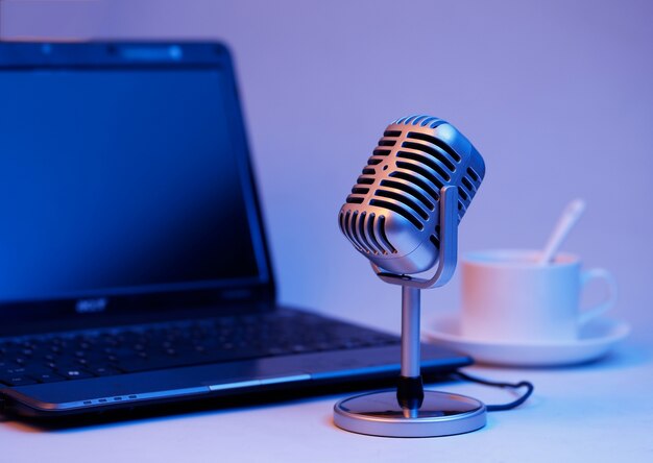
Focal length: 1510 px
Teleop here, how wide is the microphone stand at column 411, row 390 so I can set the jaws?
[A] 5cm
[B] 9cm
[B] 9cm

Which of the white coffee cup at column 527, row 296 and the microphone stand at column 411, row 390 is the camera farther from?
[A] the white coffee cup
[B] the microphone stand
[A] the white coffee cup

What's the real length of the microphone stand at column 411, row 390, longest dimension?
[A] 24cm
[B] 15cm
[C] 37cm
[B] 15cm

